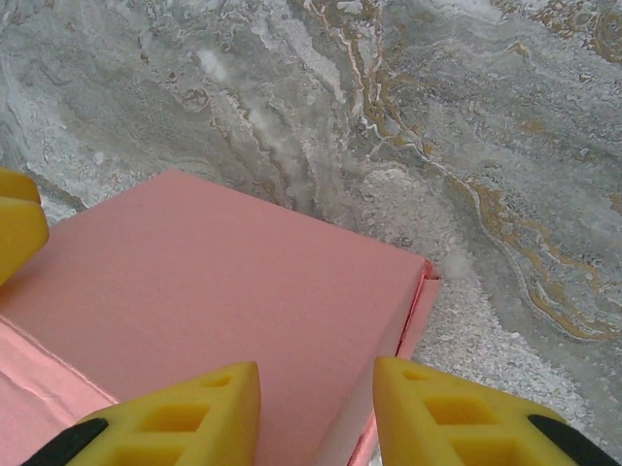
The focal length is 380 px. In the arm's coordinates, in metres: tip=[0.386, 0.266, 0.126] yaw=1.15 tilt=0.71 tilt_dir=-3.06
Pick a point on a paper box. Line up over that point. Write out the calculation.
Paper box: at (187, 277)
Where the gripper would land: (344, 363)
Gap right in the picture: about -0.061 m
Gap up in the picture: about 0.028 m
Picture right, in the arm's axes = (cos(yaw), sin(yaw)) = (cos(1.15), sin(1.15)) = (0.408, 0.913)
Picture up, in the arm's axes = (-sin(yaw), cos(yaw)) = (-0.913, 0.408)
Move = gap right * picture right + gap up * picture up = -0.061 * (0.408, 0.913) + 0.028 * (-0.913, 0.408) = (-0.050, -0.044) m
Goal = tip + move = (0.386, 0.266) + (-0.050, -0.044) = (0.336, 0.222) m
Length of the move = sqrt((-0.050)^2 + (-0.044)^2) = 0.067 m
Lined up to begin with (within 0.02 m)? 0.067 >= 0.02, so no
